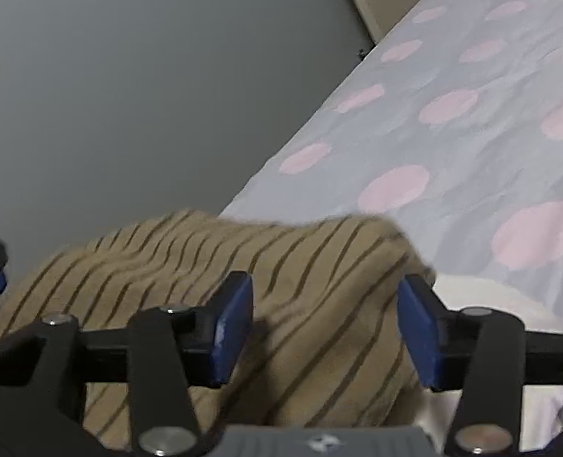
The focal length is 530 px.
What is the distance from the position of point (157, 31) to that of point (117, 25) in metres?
0.13

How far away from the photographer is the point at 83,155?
1329 mm

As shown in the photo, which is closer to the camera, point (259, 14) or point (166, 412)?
point (166, 412)

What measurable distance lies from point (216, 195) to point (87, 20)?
646 millimetres

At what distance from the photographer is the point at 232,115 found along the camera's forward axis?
1654mm

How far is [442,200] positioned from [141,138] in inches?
44.69

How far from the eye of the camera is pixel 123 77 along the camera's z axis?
1.39 m

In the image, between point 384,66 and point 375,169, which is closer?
point 375,169

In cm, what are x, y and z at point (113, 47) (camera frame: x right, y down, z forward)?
(-47.1, -48.4, 136.5)

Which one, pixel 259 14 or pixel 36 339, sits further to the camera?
pixel 259 14

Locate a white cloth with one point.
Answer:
(488,299)

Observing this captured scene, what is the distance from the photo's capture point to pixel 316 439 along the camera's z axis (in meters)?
0.06

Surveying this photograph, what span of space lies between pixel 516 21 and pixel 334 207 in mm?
416

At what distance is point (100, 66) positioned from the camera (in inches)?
52.98

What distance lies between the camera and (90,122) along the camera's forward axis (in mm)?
1335

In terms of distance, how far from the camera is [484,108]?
21.40 inches

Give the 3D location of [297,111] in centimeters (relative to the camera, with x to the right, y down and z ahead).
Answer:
(5.4, -41.1, 185.2)

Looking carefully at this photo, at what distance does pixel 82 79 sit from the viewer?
1312 mm
